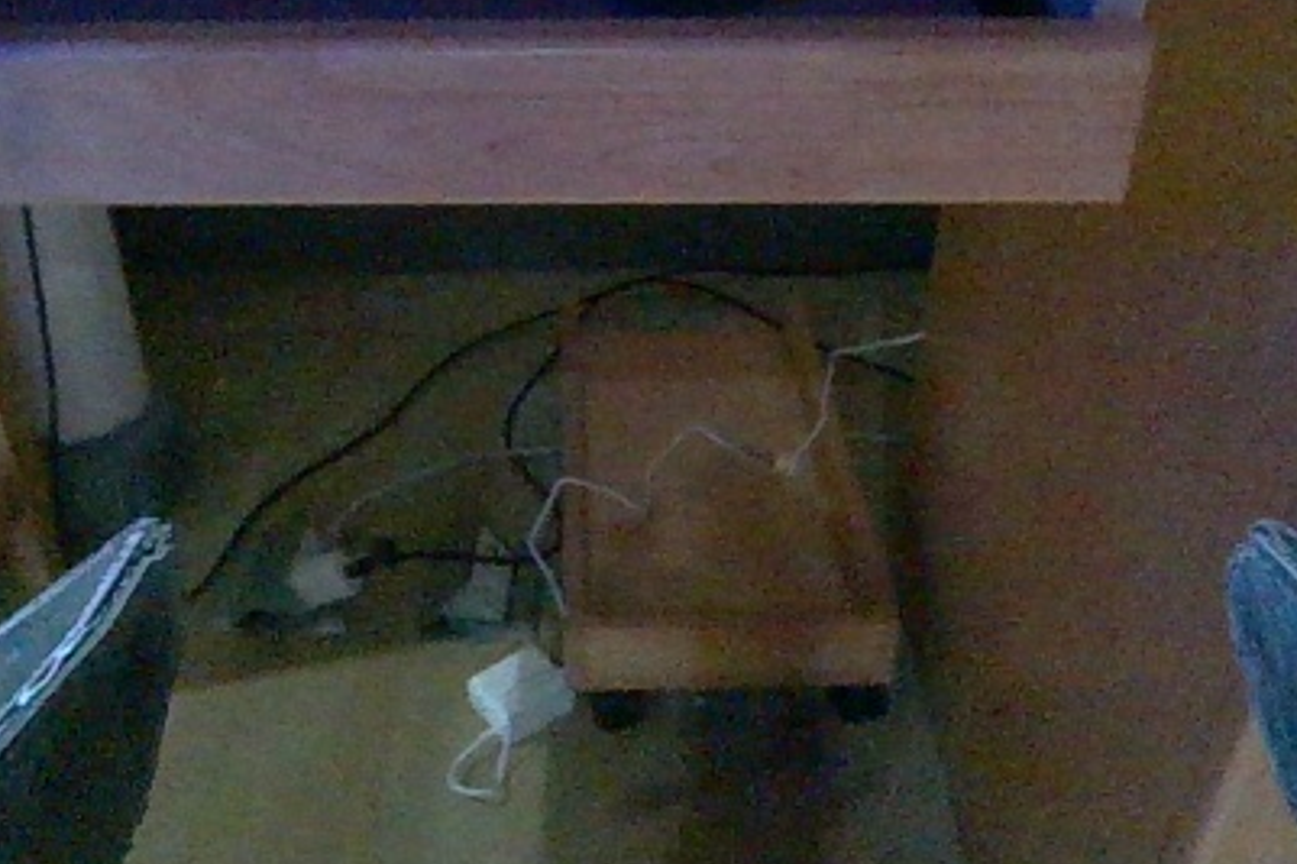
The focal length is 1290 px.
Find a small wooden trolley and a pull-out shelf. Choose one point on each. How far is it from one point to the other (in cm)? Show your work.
Small wooden trolley: at (719, 532), depth: about 106.6 cm
Pull-out shelf: at (363, 108), depth: about 34.8 cm
Offset across the image: about 30.3 cm
Depth offset = 106.6 - 34.8 = 71.8 cm
Distance = sqrt(offset across the image^2 + depth offset^2) = sqrt(30.3^2 + 71.8^2) = 77.9 cm
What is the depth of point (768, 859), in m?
0.90
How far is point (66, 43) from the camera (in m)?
0.34
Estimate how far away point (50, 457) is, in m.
1.10
